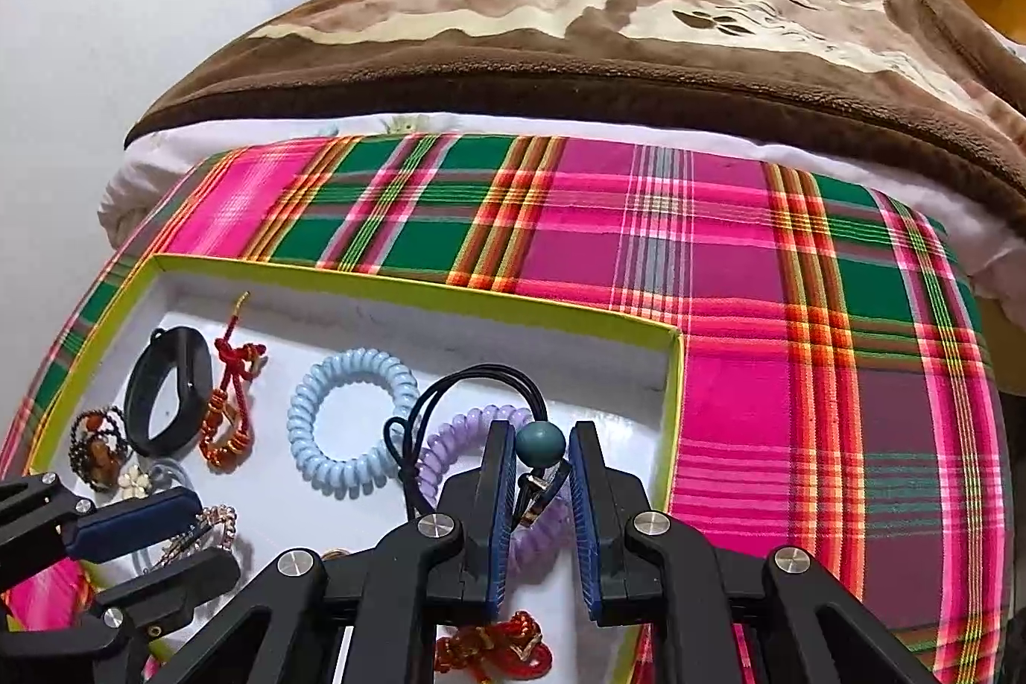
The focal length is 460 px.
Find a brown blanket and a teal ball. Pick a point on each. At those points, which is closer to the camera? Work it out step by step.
Brown blanket: pixel (853, 58), depth ≈ 47.5 cm
Teal ball: pixel (539, 441), depth ≈ 11.3 cm
Comparison: 11.3 < 47.5
Closer: teal ball
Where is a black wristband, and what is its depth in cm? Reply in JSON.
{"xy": [178, 347], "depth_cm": 16.2}
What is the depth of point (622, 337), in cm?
13.6
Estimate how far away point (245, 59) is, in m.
0.526
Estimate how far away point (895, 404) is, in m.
0.131
